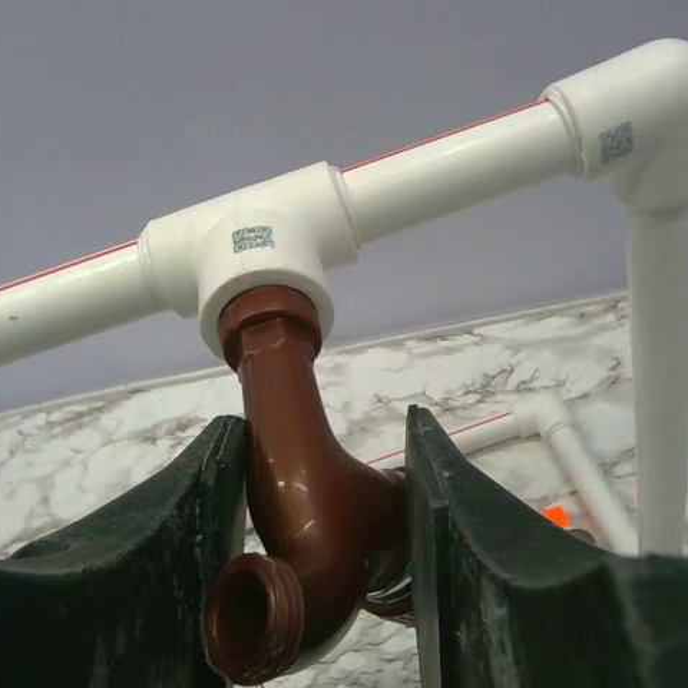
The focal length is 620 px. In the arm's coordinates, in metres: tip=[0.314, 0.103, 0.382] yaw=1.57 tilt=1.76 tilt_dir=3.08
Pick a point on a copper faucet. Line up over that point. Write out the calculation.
Copper faucet: at (304, 475)
Spot straight below the gripper: (327, 426)
Offset right in the image ≈ -0.001 m
Offset up in the image ≈ -0.021 m
Image right, in the arm's axes = (cos(yaw), sin(yaw)) = (cos(1.57), sin(1.57)) = (0.001, 1.000)
Image up, in the arm's axes = (-sin(yaw), cos(yaw)) = (-1.000, 0.001)
Move = offset right × image right + offset up × image up = -0.001 × (0.001, 1.000) + (-0.021) × (-1.000, 0.001) = (0.021, -0.001) m
Target = tip + move = (0.314, 0.103) + (0.021, -0.001) = (0.335, 0.102) m
Distance to move = √(0.021² + (-0.001)²) = 0.021 m
Already lined up (within 0.02 m)? 0.021 ≥ 0.02, so no
